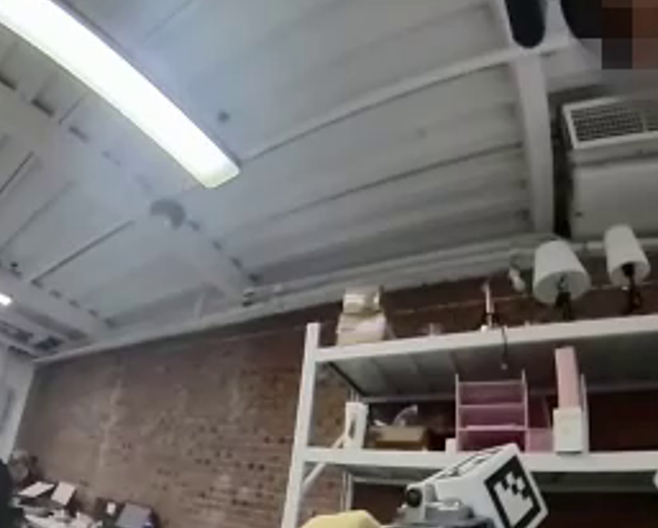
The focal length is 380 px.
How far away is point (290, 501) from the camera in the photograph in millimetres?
1294

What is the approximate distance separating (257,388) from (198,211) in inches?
48.11

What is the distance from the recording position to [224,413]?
2449mm

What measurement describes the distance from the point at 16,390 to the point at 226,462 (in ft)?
11.583

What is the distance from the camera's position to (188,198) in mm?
2336

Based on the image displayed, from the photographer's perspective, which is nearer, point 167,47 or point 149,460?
point 167,47

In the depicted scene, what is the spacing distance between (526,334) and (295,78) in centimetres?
134.4

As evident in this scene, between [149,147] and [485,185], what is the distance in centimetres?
177.7

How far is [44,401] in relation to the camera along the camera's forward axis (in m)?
3.525

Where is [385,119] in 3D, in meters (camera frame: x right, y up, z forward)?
(0.275, 0.671, 1.933)

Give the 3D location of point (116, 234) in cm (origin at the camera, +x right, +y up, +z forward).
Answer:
(-148.4, 28.5, 257.3)

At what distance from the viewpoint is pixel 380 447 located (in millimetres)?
1477

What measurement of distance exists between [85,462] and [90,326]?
1540 millimetres

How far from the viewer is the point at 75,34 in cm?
110.0

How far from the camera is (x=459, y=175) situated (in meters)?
2.183

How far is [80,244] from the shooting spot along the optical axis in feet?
8.623

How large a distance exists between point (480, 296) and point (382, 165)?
2.833ft

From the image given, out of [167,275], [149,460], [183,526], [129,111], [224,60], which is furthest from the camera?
[167,275]

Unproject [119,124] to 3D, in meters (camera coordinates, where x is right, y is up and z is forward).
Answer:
(-1.010, 0.783, 1.853)

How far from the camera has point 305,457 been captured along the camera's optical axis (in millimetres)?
1385

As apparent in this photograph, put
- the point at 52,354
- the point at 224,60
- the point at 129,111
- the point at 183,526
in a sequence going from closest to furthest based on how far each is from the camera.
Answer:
the point at 129,111
the point at 224,60
the point at 183,526
the point at 52,354

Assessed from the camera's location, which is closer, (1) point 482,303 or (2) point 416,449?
(2) point 416,449

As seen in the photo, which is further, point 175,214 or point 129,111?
point 175,214
